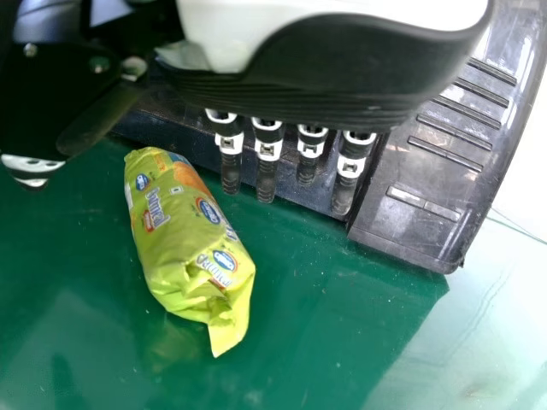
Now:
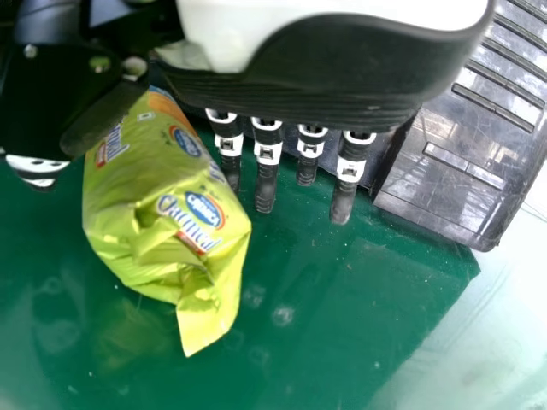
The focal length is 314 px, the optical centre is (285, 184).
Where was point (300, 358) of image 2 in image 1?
[282, 355]
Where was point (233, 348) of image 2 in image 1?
[235, 349]
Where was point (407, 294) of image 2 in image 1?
[370, 310]
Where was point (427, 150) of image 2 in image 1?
[389, 192]
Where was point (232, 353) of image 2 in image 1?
[234, 352]
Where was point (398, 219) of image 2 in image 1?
[369, 249]
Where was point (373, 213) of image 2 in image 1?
[349, 243]
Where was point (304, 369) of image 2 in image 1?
[285, 363]
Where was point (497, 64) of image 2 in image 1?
[447, 117]
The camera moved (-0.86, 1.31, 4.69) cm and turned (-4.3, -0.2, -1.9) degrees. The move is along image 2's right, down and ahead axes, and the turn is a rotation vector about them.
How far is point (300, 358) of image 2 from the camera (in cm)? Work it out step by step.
Same point in image 1: (282, 355)
Lens distortion: too large to triangulate
Estimated depth ≈ 9.6 cm
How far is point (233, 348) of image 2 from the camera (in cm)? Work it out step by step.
Same point in image 1: (235, 349)
Lens distortion: too large to triangulate
Estimated depth ≈ 9.2 cm
